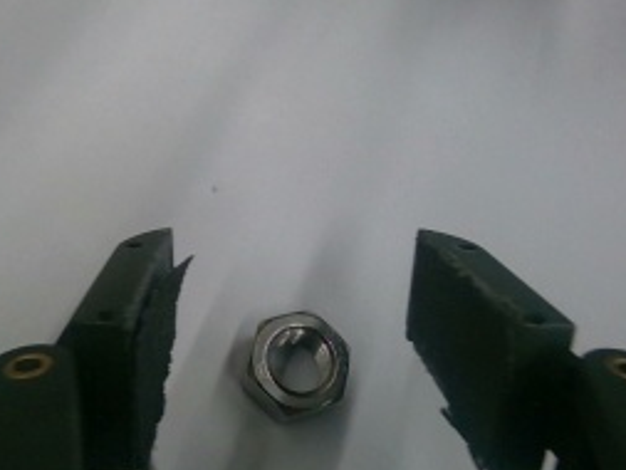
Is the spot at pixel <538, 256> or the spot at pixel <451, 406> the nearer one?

the spot at pixel <451, 406>

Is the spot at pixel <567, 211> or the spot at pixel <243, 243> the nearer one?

the spot at pixel <243, 243>

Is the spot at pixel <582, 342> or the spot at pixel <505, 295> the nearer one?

the spot at pixel <505, 295>

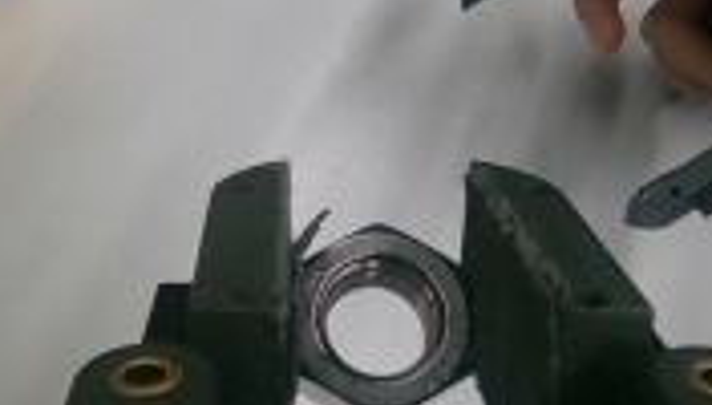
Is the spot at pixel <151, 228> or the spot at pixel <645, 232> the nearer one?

the spot at pixel <151, 228>

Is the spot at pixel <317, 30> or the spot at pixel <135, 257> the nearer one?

the spot at pixel <135, 257>

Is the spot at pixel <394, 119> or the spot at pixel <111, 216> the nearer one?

the spot at pixel <111, 216>

